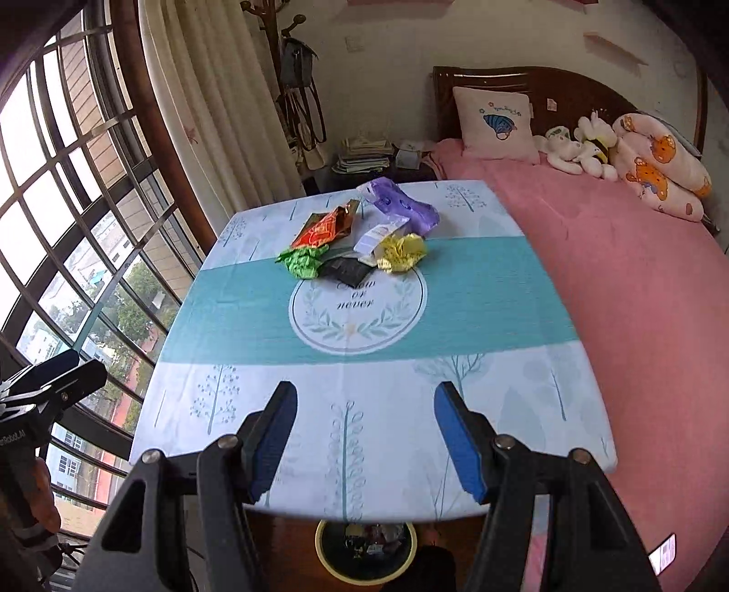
**Question:** Pixel column 273, row 541 and pixel column 172, row 111: which is further from the camera?
**Answer:** Pixel column 273, row 541.

**Question:** Tell me if pixel column 343, row 461 is beyond 15 cm from the camera. True or false?
**Answer:** True.

**Question:** Let me know the depth of pixel column 370, row 125.
**Answer:** 123.0 cm.

**Question:** pixel column 361, row 173 vs pixel column 223, row 288, which is further away
**Answer:** Pixel column 361, row 173.

